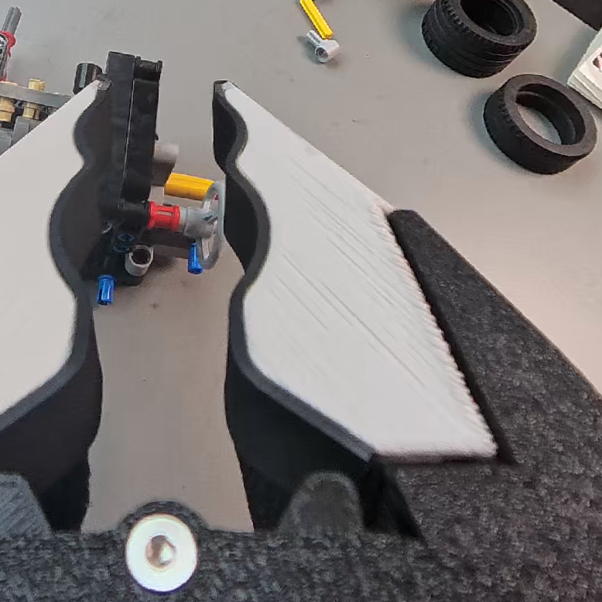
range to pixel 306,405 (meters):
0.07
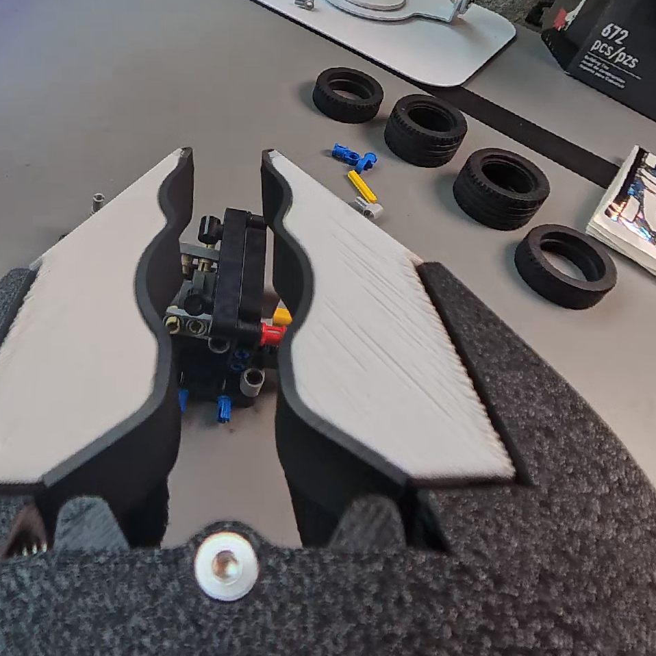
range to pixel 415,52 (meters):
0.39
